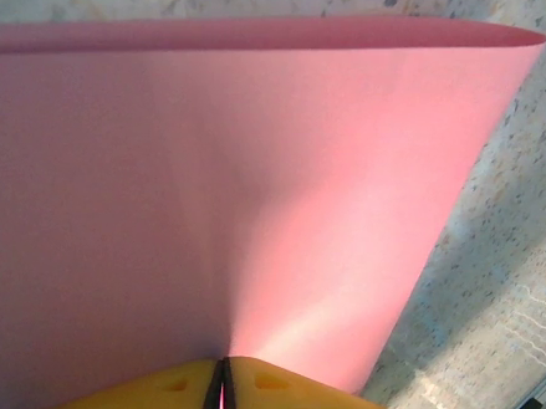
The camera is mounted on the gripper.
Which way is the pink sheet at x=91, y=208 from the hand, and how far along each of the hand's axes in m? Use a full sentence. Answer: I can touch the pink sheet at x=91, y=208 with my fingertips by moving 0.01 meters to the left, 0.05 meters up and 0.02 meters back.
